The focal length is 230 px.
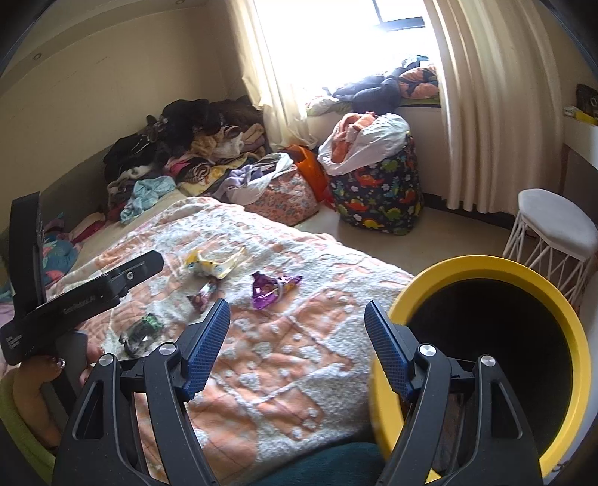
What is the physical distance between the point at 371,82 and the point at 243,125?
1022mm

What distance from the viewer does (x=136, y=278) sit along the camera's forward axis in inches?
5.25

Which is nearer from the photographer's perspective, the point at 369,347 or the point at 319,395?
the point at 319,395

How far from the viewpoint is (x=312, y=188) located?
1.59 m

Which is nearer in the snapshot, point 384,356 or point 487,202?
point 384,356

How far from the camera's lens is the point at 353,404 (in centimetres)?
18.0

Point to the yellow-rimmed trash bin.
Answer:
[523,268]

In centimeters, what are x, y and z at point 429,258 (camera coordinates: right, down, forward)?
(61.8, 6.3, 95.1)

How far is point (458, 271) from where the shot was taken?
0.21 m

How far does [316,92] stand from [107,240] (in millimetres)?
1911

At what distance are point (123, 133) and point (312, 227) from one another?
2086mm

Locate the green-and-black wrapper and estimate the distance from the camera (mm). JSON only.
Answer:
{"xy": [141, 333], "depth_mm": 250}

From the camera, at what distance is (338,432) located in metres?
0.16

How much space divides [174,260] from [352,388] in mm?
403

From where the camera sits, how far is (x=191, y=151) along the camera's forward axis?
1.48 m

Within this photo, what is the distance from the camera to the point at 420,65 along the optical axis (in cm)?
86.5

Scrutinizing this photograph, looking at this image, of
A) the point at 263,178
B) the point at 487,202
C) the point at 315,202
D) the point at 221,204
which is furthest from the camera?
the point at 315,202

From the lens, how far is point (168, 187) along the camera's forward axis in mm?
1273

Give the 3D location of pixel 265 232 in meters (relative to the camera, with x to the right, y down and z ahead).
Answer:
(-0.061, -0.025, 0.434)
